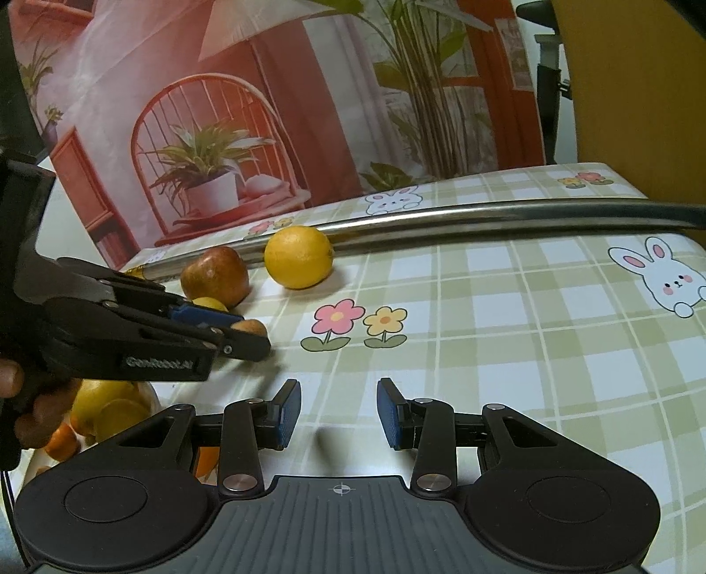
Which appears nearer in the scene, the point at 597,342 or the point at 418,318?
the point at 597,342

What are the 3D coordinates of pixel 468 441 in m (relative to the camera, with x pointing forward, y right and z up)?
(0.086, 0.038, -0.038)

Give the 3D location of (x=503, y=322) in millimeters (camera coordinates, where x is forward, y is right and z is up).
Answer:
(191, 103, -8)

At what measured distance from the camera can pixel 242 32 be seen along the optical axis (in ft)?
1.457

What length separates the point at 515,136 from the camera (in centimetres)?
49.7

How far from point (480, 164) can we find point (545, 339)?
504mm

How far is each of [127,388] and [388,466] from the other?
19.3 centimetres

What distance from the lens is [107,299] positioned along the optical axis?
0.133 m

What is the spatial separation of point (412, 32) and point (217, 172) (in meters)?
0.501

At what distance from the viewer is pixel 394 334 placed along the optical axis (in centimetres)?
21.6

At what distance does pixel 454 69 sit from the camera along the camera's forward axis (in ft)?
1.467

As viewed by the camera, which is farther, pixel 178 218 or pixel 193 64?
pixel 178 218

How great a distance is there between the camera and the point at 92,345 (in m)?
0.107

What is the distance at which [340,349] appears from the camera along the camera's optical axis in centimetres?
22.3

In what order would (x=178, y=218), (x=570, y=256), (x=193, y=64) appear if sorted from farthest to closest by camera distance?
(x=178, y=218) → (x=193, y=64) → (x=570, y=256)

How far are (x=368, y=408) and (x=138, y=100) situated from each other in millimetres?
802

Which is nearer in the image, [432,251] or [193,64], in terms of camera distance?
[432,251]

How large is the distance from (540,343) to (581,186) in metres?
0.258

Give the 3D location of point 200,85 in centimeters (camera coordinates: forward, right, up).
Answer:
(52.1, -28.5, 45.9)

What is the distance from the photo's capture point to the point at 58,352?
0.321 ft

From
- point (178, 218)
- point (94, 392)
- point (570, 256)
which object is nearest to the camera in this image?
point (94, 392)

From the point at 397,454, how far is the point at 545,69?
0.900 meters

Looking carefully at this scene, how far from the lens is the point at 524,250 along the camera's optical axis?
0.236m
